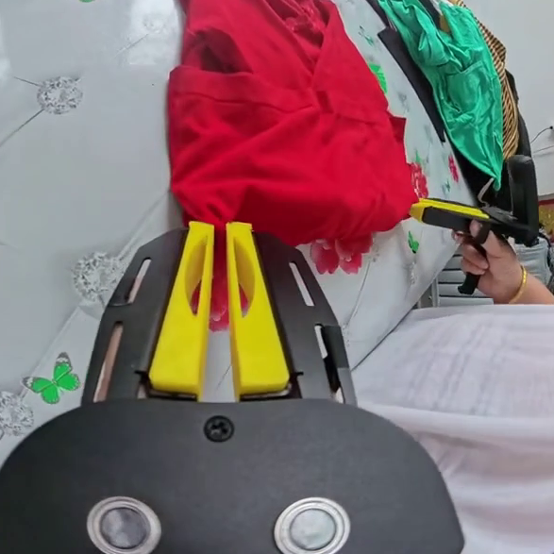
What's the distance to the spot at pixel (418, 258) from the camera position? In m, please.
0.364 metres
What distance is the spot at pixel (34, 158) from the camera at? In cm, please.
9.7 centimetres
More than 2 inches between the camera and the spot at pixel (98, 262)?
yes
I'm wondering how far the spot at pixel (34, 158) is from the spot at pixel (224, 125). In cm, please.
13.1 centimetres
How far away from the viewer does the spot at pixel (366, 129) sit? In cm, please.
26.7 centimetres
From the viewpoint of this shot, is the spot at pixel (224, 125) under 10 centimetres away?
no
